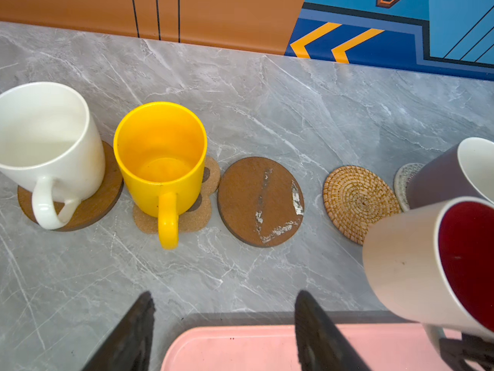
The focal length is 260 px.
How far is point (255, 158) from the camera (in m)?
0.346
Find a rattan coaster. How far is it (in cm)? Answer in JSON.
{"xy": [360, 200], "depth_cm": 34.6}
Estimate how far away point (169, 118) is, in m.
0.259
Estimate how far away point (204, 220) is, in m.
0.301
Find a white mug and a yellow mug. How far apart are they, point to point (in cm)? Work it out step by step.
White mug: at (454, 273), depth ~ 23.5 cm
Yellow mug: at (159, 144), depth ~ 29.1 cm
Gap in the image plane ~ 30.6 cm
Depth gap = 29.1 - 23.5 = 5.6 cm
Distance = sqrt(gap in the image plane**2 + depth gap**2) = sqrt(30.6**2 + 5.6**2) = 31.1 cm
